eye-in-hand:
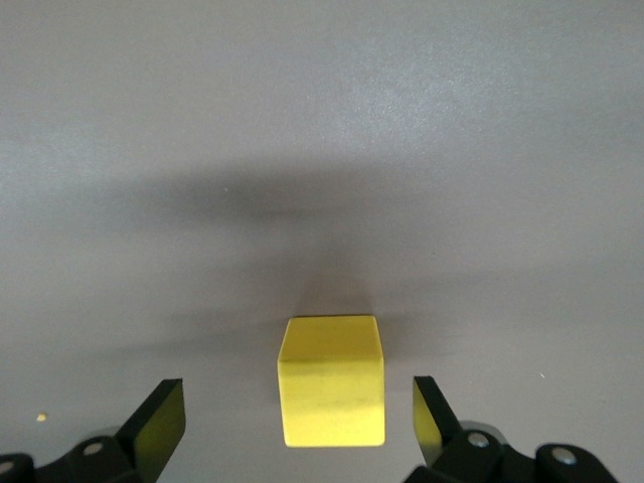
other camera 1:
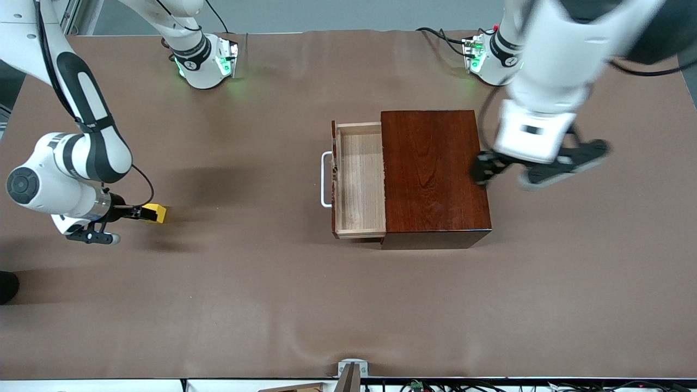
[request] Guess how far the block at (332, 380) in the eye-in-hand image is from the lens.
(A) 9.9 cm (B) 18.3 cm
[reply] B
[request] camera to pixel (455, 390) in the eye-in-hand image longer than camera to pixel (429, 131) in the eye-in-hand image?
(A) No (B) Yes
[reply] B
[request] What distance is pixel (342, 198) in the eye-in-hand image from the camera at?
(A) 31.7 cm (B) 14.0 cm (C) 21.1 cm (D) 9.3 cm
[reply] C
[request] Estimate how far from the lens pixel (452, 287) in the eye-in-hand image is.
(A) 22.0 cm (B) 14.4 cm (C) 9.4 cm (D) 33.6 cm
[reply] A
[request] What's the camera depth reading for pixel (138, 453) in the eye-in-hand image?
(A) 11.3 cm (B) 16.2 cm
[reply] A
